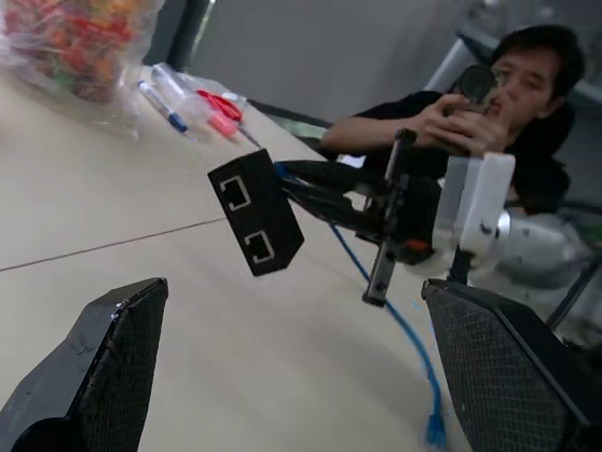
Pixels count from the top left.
depth at the small black box seen at (248,189) = 23.8 centimetres
the small black box seen at (248,189) span across = 3.6 centimetres
the small black box seen at (248,189) maximum length = 6.8 centimetres
